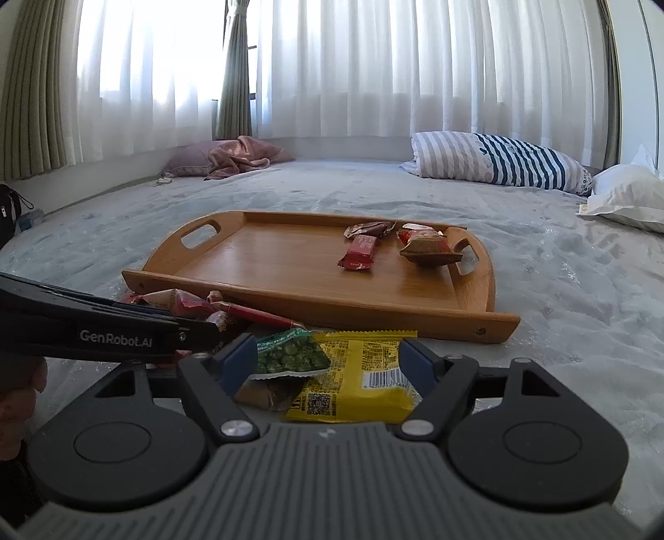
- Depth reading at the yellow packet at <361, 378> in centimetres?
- 16.6 cm
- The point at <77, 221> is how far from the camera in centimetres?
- 59.8 cm
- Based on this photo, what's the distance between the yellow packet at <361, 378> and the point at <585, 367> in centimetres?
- 17.7 cm
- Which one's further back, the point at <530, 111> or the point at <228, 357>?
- the point at <530, 111>
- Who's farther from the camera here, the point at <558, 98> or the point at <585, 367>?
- the point at <558, 98>
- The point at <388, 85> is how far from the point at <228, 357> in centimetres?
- 177.7 cm
